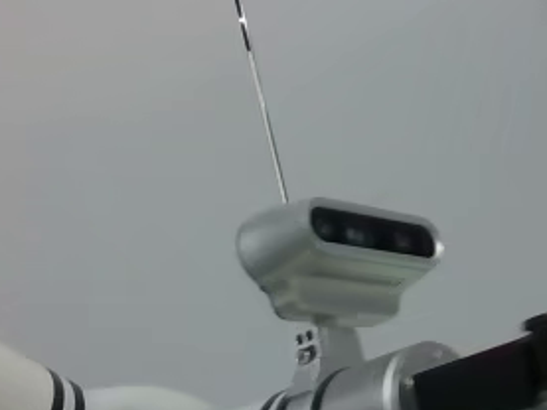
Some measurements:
depth to pixel (52,26) ... 88.5 centimetres
range to pixel (457,148) ... 88.9 centimetres
pixel (459,243) observed depth ... 88.0 centimetres
viewer distance to pixel (245,294) ... 86.6 centimetres
pixel (470,135) distance from pixel (281,330) ... 20.4 centimetres
pixel (419,213) / pixel (459,243) distance ... 3.7 centimetres
range pixel (457,148) to pixel (245,294) ... 19.2 centimetres
